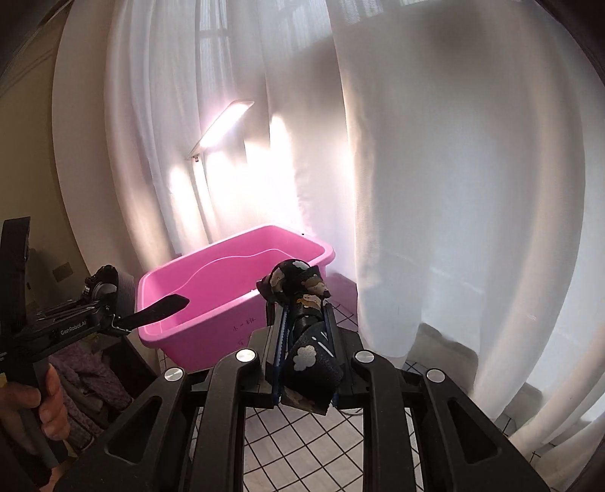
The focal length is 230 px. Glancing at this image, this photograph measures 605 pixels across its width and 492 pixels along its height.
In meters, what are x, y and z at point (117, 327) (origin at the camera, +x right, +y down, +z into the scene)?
(-0.163, 0.060, 0.147)

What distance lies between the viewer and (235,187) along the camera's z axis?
0.644 m

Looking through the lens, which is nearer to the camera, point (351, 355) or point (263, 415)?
point (351, 355)

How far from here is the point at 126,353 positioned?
3.075 feet

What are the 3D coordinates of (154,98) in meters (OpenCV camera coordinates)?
(-0.431, -0.457, 0.445)

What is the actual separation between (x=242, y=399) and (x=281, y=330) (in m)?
0.037

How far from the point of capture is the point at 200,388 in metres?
0.064

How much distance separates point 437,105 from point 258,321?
0.404 meters

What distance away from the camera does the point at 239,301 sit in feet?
1.034

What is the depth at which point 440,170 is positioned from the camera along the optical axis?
0.794ft

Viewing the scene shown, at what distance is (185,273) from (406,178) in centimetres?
48.4

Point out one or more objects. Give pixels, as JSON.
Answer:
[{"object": "dark patterned watch", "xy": [306, 325]}]

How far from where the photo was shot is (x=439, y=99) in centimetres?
19.8

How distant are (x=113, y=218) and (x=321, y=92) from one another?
25.56 inches

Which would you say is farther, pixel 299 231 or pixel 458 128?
pixel 299 231

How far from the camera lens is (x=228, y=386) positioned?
0.203ft

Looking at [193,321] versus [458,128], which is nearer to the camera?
[458,128]

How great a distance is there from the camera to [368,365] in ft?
0.240
